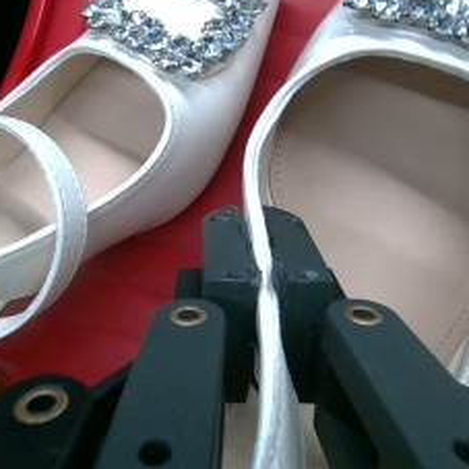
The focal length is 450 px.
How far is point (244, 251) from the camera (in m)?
0.091
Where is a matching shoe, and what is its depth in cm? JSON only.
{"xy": [399, 151], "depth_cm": 14.3}
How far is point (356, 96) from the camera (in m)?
0.146
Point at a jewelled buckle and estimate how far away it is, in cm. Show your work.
Position in the image: (186, 56)
Edges: (89, 25), (251, 25)
Size in pixels = 251 - 89 = 162 px
Actual size ≈ 5.3 cm
Distance = focal length · actual size / size in pixels = 450 · 5.3 / 162 = 14.7 cm
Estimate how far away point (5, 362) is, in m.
0.189
